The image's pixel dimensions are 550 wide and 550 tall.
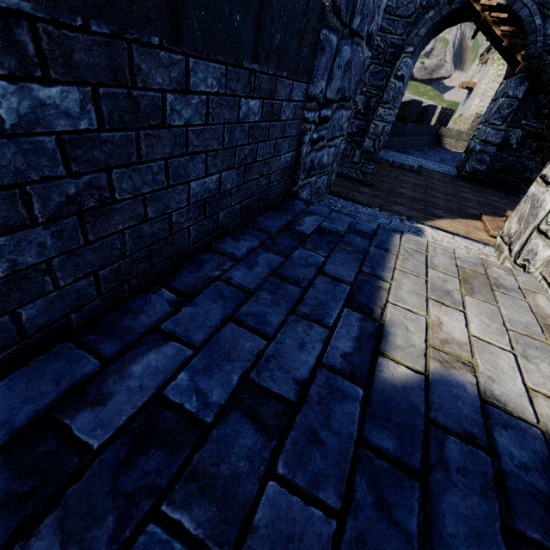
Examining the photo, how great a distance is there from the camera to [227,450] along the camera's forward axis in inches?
39.9

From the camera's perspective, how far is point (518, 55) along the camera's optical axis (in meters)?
6.68

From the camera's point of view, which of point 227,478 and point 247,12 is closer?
point 227,478

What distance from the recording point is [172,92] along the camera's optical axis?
1.30 metres

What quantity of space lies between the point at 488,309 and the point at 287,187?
2229 millimetres

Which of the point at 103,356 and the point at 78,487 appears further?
the point at 103,356

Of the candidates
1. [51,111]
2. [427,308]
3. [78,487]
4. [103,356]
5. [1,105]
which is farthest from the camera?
[427,308]

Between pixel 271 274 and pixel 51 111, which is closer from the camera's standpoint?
pixel 51 111

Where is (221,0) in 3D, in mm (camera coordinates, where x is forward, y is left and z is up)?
(1348, 263, 1346)

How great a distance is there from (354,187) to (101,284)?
547 cm

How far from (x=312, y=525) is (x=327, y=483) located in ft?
0.43

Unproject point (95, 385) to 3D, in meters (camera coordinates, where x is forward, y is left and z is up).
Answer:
(1.12, 0.73, -0.45)

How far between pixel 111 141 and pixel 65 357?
36.5 inches

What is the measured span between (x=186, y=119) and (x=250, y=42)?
692 mm

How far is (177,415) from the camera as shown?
3.57 ft

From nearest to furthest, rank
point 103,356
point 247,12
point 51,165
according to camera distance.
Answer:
point 51,165 < point 103,356 < point 247,12

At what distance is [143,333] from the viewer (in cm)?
137

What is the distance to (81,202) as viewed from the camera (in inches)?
44.1

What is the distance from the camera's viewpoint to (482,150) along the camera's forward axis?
833 cm

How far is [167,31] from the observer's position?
1.16 meters

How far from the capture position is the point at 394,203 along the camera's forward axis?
17.8ft

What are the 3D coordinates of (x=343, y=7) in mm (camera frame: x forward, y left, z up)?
(2547, -633, 2479)

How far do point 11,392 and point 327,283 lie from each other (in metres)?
1.71
